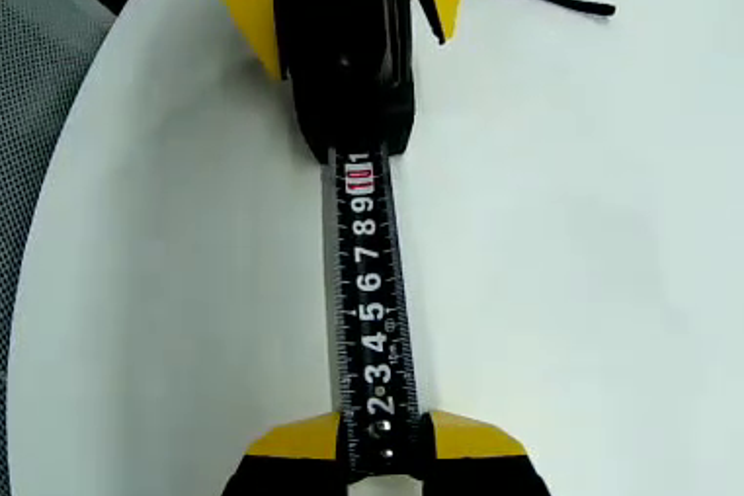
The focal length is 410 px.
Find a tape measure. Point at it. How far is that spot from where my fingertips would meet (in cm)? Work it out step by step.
Where the fingertips would meet: pixel (401, 412), depth ≈ 12.5 cm
Tape measure: pixel (379, 414), depth ≈ 11.4 cm
Forward = object depth − fingertip depth = 11.4 − 12.5 = -1.1 cm
Right of the fingertips ≈ -0.7 cm
Down from the fingertips ≈ -0.5 cm
Total distance = √(forward² + right² + down²) = √((-1.1)² + (-0.7)² + (-0.5)²) = 1.4 cm
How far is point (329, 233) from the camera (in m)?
0.154
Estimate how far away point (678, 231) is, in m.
0.152
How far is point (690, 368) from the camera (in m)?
0.126
